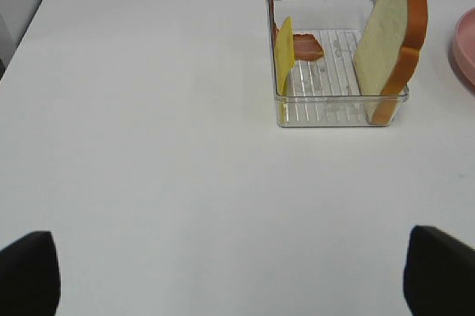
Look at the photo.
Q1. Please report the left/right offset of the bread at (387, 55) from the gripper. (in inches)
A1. 6.2 inches right

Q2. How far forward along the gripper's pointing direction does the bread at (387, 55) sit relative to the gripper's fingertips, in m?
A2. 0.336 metres

